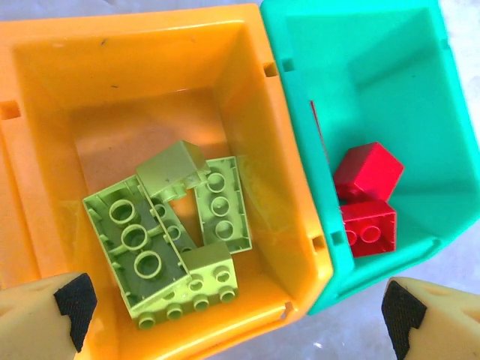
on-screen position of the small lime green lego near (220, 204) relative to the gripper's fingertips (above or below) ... above
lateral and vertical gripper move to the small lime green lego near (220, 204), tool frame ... 1.1 cm left, then 3.0 cm down
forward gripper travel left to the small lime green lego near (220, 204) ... 10.5 cm
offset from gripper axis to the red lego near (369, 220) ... 8.9 cm right, then 3.8 cm down
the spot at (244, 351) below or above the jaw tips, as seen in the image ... below
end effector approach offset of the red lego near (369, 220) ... 9.8 cm
